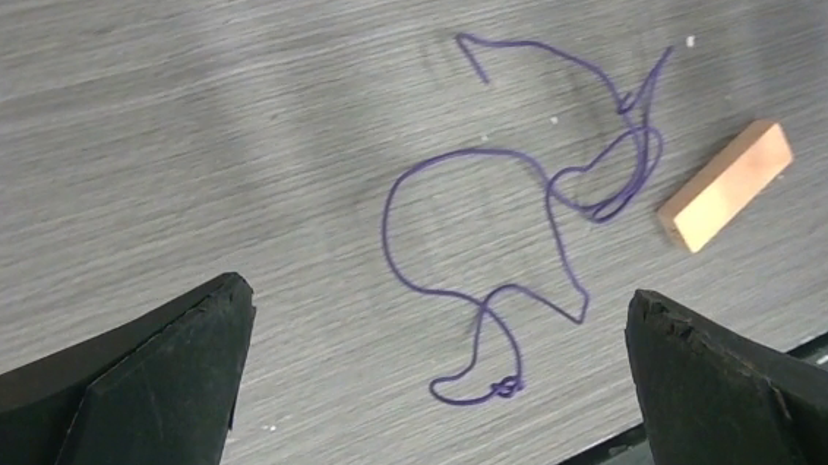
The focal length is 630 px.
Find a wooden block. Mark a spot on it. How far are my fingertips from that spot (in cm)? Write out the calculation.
Where the fingertips would meet: pixel (437, 297), depth: about 14.9 cm
Wooden block: pixel (711, 199), depth: about 30.6 cm
Ahead = object depth - fingertip depth = 30.6 - 14.9 = 15.7 cm
Right of the fingertips: about 13.0 cm
Down from the fingertips: about -2.8 cm
Distance = sqrt(ahead^2 + right^2 + down^2) = sqrt(15.7^2 + 13.0^2 + (-2.8)^2) = 20.6 cm
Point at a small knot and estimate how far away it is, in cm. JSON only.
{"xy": [508, 386], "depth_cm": 30.3}
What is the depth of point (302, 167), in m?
0.246
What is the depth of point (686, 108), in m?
0.306
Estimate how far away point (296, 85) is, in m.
0.239
